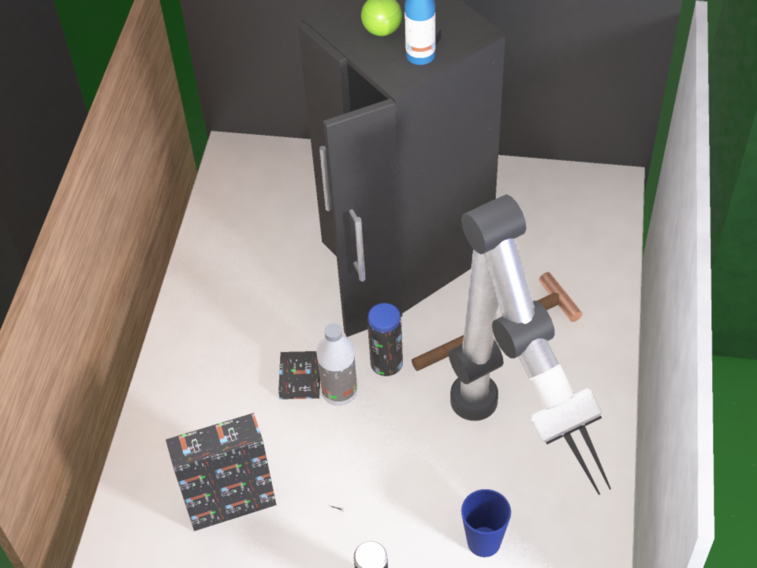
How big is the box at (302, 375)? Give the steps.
Real span ≈ 7.2 cm
Edges: (279, 375), (318, 375)
Apparent span = 318 - 279 = 39 px
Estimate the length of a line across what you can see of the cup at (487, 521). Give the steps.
Real span ≈ 11.2 cm
Edges: (481, 489), (494, 554)
Apparent span = √((494 - 481)² + (554 - 489)²) = 66 px
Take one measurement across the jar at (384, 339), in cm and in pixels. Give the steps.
Real span ≈ 5.9 cm
Edges: (369, 340), (402, 339)
Apparent span = √((402 - 369)² + (340 - 339)²) = 33 px
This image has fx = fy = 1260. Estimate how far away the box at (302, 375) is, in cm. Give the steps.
Distance = focal length · real span / apparent span = 1260 · 7.2 / 39 = 232.6 cm
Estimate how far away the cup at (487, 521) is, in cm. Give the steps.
Distance = focal length · real span / apparent span = 1260 · 11.2 / 66 = 213.8 cm
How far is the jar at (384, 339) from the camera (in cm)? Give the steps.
Distance = focal length · real span / apparent span = 1260 · 5.9 / 33 = 225.3 cm
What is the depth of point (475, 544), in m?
2.06
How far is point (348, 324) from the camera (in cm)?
234.7
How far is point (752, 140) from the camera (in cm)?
260.1
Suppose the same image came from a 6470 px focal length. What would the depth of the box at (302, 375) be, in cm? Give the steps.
Distance = focal length · real span / apparent span = 6470 · 7.2 / 39 = 1194.5 cm
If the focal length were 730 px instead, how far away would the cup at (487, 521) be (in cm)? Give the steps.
Distance = focal length · real span / apparent span = 730 · 11.2 / 66 = 123.9 cm
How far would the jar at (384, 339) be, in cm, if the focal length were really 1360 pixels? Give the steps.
Distance = focal length · real span / apparent span = 1360 · 5.9 / 33 = 243.2 cm
